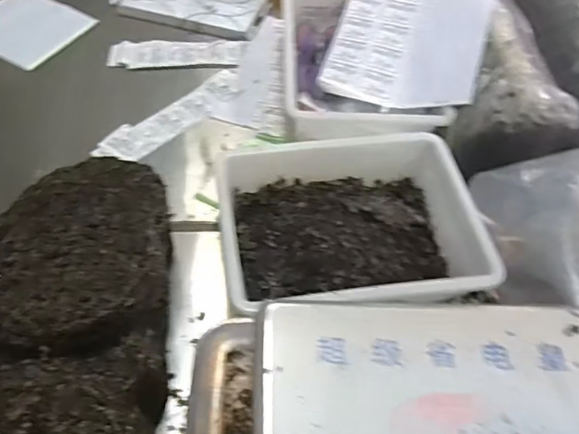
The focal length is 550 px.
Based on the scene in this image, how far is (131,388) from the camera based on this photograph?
56.0 cm

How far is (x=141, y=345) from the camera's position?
600mm

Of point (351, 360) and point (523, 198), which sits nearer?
point (351, 360)

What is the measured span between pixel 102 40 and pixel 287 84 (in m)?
0.450

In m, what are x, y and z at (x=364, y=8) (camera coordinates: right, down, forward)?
(0.147, -0.416, 1.102)

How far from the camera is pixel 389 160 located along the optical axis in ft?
3.079

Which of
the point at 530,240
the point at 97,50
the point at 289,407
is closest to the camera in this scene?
the point at 289,407

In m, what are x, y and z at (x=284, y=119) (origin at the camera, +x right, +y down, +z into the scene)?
(-0.012, -0.181, 1.014)

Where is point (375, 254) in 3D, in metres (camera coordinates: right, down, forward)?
(0.125, 0.054, 0.822)

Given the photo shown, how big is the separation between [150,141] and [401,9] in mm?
555

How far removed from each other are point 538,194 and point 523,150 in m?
0.141

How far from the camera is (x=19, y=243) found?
1.946ft

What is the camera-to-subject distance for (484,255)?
2.551ft

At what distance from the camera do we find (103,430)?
19.53 inches

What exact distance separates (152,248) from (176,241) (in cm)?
26.9

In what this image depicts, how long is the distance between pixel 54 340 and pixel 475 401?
401 millimetres

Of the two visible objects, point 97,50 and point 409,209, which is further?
point 97,50

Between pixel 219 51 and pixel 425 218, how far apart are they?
0.555 metres

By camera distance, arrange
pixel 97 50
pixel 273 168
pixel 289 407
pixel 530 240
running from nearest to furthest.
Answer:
1. pixel 289 407
2. pixel 530 240
3. pixel 273 168
4. pixel 97 50

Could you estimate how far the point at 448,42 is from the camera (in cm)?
101.2

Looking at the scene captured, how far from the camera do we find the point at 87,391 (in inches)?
20.28

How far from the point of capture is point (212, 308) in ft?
2.672
